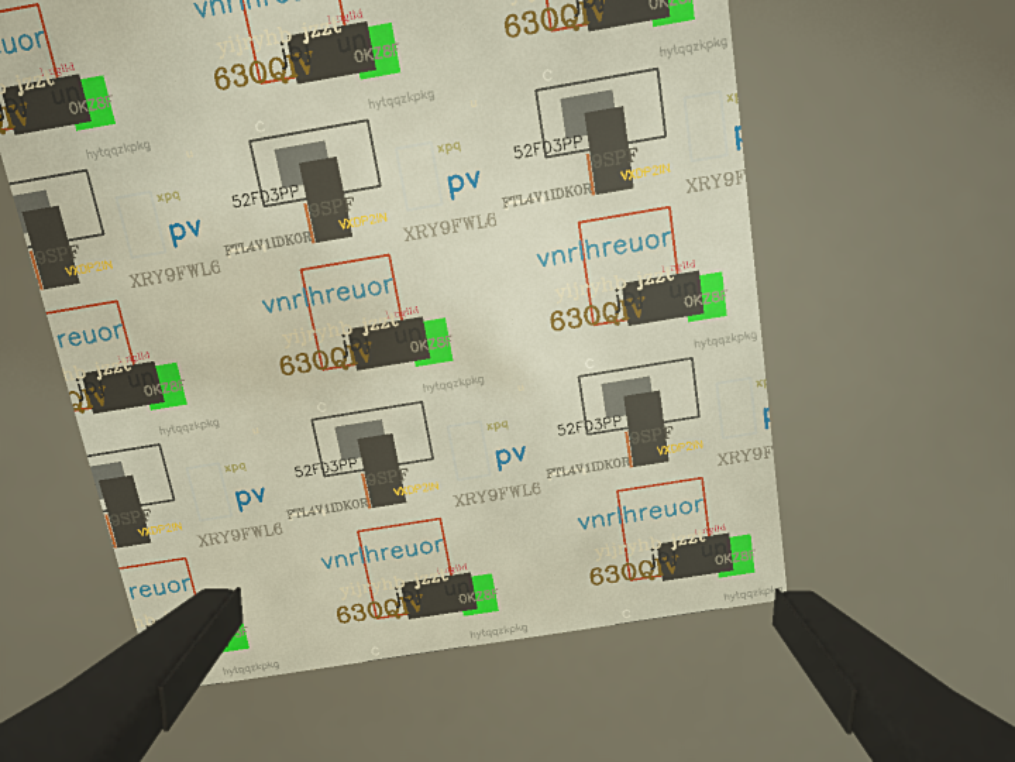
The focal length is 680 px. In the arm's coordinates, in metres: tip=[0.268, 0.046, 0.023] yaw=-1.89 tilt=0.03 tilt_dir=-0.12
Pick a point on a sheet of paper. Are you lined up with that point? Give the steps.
Sheet of paper: at (402, 311)
Going straight down, the gripper lands at: (509, 458)
Error right in the picture ~ -0.033 m
Error up in the picture ~ 0.046 m
Picture right, in the arm's axes = (cos(yaw), sin(yaw)) = (cos(-1.89), sin(-1.89)) = (-0.314, -0.949)
Picture up, in the arm's axes = (-sin(yaw), cos(yaw)) = (0.949, -0.314)
Move = error right * picture right + error up * picture up = -0.033 * (-0.314, -0.949) + 0.046 * (0.949, -0.314) = (0.054, 0.017) m
Target = tip + move = (0.268, 0.046) + (0.054, 0.017) = (0.322, 0.063) m
Length of the move = sqrt(0.054**2 + 0.017**2) = 0.057 m
Lined up (within 0.02 m)? 0.057 >= 0.02, so no
